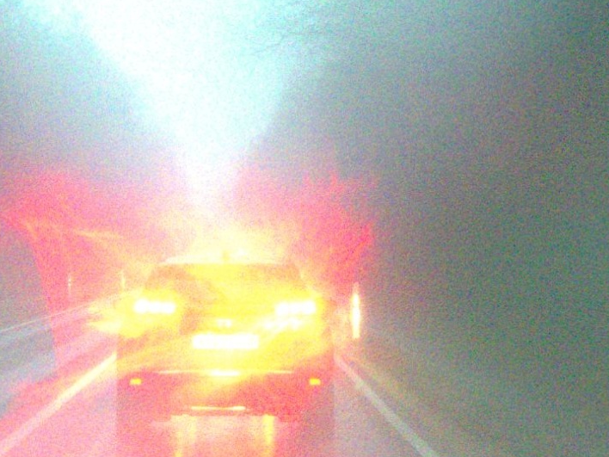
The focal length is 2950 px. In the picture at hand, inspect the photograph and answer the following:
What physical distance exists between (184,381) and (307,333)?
1.01 meters

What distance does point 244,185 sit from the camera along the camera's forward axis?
22.5 meters

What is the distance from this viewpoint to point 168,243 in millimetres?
22432

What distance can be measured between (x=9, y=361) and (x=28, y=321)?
375 millimetres

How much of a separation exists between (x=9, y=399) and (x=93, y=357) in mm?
725

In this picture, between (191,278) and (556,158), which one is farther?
(556,158)

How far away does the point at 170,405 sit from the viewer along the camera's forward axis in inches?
882

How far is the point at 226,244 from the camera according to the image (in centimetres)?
2237

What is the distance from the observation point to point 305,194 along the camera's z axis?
2250cm

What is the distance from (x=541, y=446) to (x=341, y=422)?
233 cm

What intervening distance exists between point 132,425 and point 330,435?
1509mm

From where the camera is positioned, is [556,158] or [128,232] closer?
[128,232]

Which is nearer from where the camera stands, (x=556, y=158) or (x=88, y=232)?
(x=88, y=232)

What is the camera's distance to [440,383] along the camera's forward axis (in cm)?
2243

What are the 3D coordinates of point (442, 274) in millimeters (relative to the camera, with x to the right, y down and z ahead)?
(1053, 350, 22433)

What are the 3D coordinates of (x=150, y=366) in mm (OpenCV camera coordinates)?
(-1167, 1043, 22422)

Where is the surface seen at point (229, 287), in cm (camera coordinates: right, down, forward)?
(-57, 45, 2246)

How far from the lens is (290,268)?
22.4 metres

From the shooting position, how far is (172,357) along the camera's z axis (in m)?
22.4

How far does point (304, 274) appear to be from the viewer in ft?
73.7

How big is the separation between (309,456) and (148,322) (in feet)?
5.26
